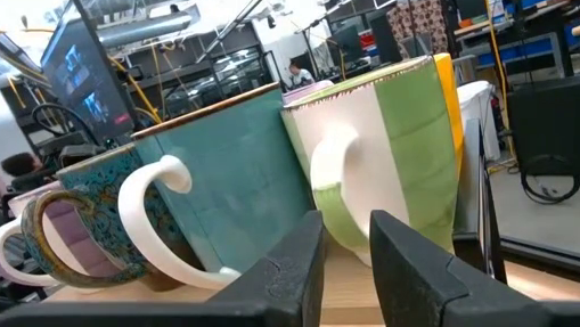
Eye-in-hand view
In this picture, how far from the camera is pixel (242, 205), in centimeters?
21.1 cm, roughly.
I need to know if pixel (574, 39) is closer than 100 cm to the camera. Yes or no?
no
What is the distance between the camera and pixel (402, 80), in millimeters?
Looks like 168 mm.
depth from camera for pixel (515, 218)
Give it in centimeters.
Approximately 194.6 cm.
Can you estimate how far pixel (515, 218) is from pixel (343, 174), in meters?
Looks like 2.180 m.
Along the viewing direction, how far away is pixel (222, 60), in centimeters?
519.1 cm, roughly.
